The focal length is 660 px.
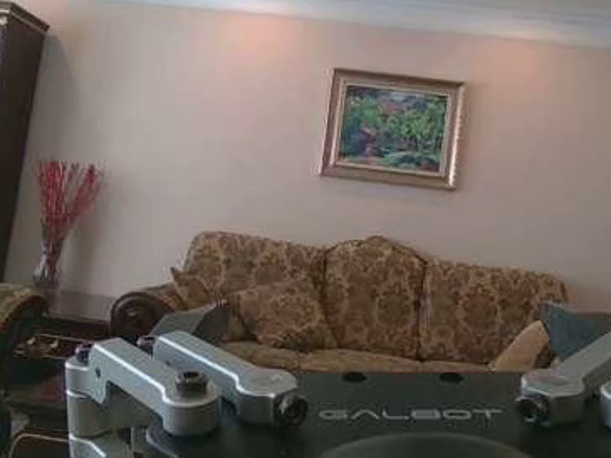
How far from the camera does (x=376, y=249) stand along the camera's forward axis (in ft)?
11.872

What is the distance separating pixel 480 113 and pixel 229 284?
68.39 inches

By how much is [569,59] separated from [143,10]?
2599 millimetres

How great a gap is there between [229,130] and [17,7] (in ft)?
4.427

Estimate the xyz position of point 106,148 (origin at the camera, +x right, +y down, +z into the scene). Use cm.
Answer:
(-118.7, -49.0, 399.9)

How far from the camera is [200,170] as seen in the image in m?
3.936

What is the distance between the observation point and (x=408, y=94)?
3.797m

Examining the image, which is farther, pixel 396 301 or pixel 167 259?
pixel 167 259

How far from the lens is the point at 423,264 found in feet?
11.719

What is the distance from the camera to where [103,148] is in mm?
4001

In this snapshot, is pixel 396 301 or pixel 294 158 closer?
pixel 396 301

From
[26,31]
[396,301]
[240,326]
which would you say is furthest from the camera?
[26,31]

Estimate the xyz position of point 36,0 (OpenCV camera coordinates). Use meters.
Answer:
(-1.673, -1.424, 4.073)

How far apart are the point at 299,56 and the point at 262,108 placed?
38.5cm

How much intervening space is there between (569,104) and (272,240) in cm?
189.5

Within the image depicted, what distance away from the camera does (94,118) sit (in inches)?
157.93

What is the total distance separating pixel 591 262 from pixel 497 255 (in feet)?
1.754

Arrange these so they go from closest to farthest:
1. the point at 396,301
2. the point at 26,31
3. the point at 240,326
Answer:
the point at 240,326 → the point at 396,301 → the point at 26,31

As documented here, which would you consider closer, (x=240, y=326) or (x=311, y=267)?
(x=240, y=326)

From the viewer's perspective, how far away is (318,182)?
3859mm

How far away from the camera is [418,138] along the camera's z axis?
149.19 inches

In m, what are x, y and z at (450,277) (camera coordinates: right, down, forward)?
(0.771, 0.255, 3.478)

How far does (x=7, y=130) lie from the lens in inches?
151.14
